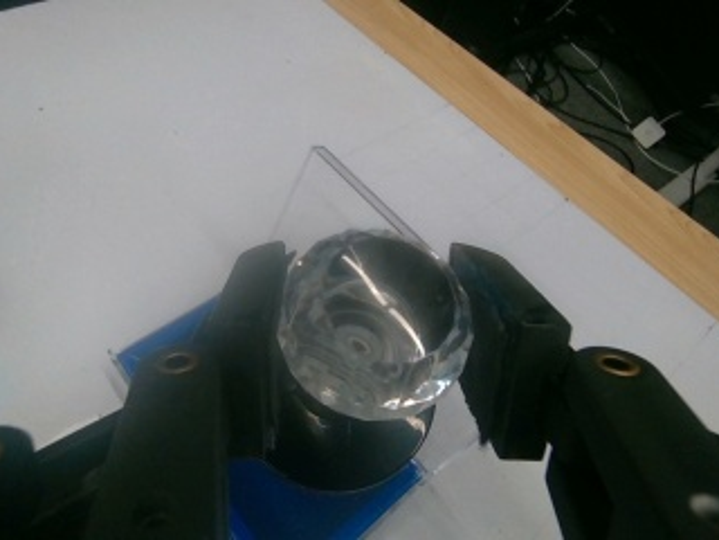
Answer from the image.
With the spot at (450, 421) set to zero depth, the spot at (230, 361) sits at -179 mm.
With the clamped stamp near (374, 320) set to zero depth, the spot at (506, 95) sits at 363 mm.
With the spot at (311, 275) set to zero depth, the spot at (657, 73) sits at 1506 mm.
